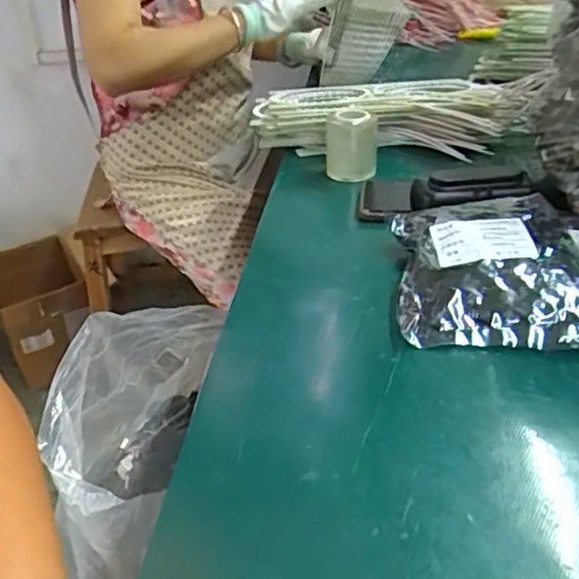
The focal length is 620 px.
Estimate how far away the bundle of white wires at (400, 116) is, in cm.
75.4
